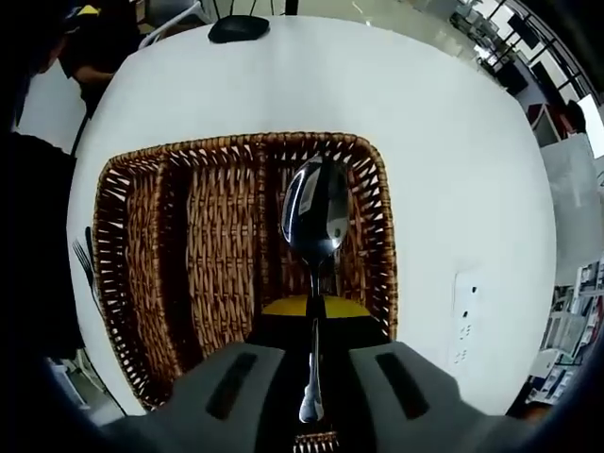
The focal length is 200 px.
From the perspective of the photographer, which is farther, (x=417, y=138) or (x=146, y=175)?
(x=417, y=138)

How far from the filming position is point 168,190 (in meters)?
0.13

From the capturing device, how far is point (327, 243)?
125mm

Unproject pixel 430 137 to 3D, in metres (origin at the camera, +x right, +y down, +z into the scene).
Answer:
(0.150, -0.093, 0.210)

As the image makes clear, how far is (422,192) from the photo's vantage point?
0.19 m

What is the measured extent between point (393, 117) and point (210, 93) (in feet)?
0.72

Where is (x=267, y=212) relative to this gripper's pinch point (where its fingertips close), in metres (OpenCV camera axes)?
(-0.041, -0.054, 0.005)

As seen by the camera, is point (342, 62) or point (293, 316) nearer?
point (293, 316)

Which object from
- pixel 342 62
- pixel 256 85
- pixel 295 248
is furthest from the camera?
pixel 342 62

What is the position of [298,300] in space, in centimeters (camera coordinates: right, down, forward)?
(-0.8, 5.0, 10.3)

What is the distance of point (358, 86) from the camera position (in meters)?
0.21

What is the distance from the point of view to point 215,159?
0.489ft

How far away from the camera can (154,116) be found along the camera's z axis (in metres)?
0.17

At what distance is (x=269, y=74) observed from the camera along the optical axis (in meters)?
0.20

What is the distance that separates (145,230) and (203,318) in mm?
102

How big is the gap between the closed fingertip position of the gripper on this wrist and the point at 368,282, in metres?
0.05

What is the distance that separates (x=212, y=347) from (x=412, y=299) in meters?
0.20

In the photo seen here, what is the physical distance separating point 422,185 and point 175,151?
0.24 m

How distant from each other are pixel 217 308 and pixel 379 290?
13.4 cm

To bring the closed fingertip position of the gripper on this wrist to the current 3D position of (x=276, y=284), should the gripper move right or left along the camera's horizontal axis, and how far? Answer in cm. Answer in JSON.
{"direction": "left", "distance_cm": 4.0}

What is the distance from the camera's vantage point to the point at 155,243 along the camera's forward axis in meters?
0.11

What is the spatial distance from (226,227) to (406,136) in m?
0.21

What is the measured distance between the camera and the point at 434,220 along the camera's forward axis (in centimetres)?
18.8

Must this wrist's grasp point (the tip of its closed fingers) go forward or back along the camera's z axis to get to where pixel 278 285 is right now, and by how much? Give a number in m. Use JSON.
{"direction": "forward", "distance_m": 0.023}

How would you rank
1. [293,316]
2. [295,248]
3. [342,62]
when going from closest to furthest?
[293,316], [295,248], [342,62]

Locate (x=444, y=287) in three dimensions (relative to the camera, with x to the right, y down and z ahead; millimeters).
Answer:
(148, 86, 176)

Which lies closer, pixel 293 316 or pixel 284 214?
pixel 293 316
